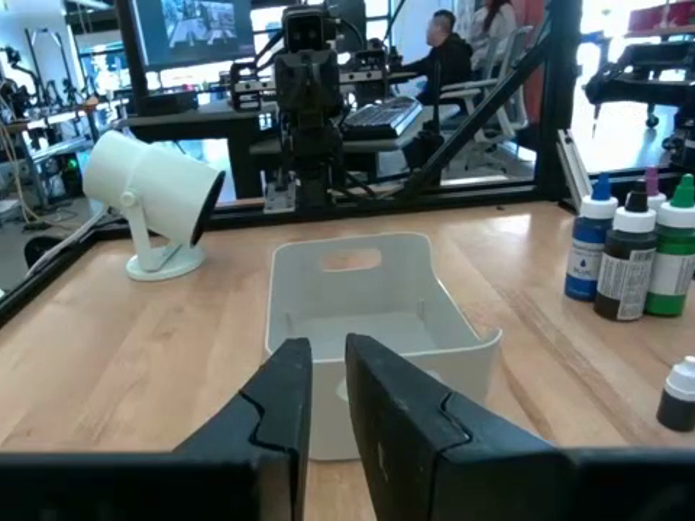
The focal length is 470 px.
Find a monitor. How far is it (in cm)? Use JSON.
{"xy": [194, 31], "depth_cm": 129.7}
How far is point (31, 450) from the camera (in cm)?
34.5
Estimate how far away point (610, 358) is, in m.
0.363
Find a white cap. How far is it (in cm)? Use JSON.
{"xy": [632, 222], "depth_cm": 38.0}
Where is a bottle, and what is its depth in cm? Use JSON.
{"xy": [600, 204], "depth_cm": 41.1}
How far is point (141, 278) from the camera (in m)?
0.607
